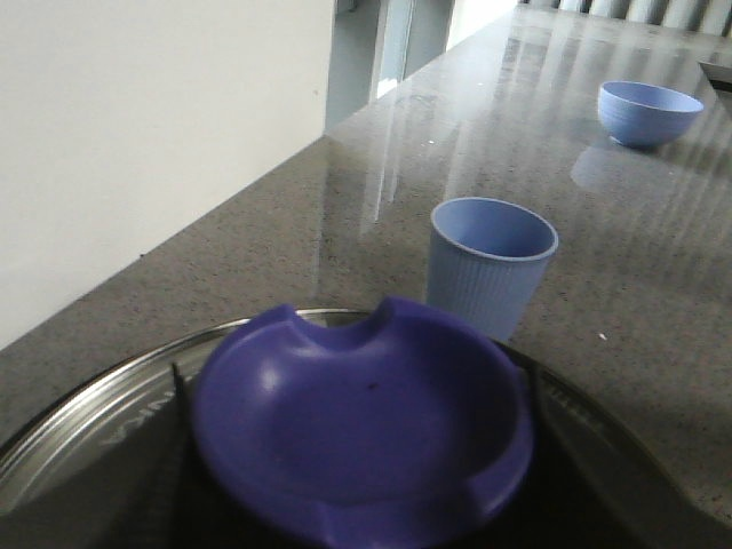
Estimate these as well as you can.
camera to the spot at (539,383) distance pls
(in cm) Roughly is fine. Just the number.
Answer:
10
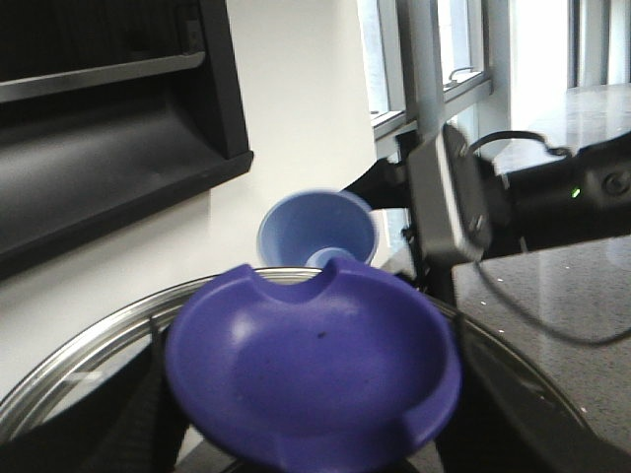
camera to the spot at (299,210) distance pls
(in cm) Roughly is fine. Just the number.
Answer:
37
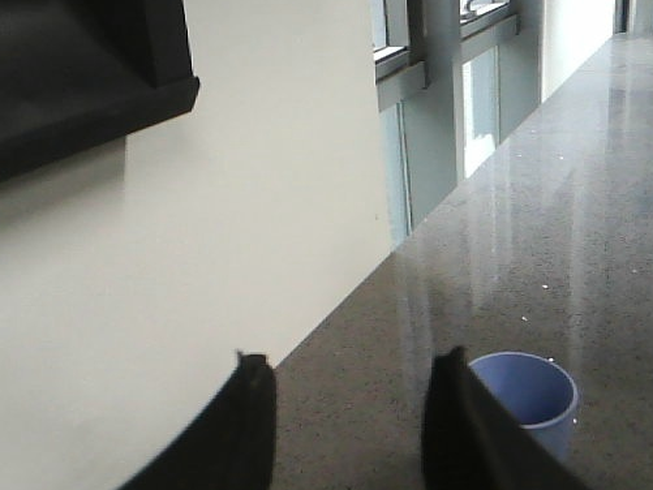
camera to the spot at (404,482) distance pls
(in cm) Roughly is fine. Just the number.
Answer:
53
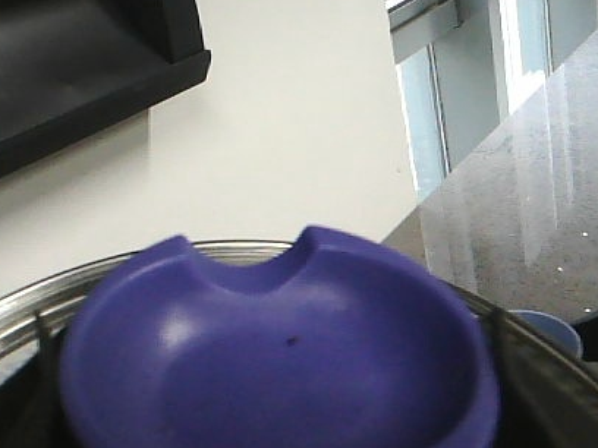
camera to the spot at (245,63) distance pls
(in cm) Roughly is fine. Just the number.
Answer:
65
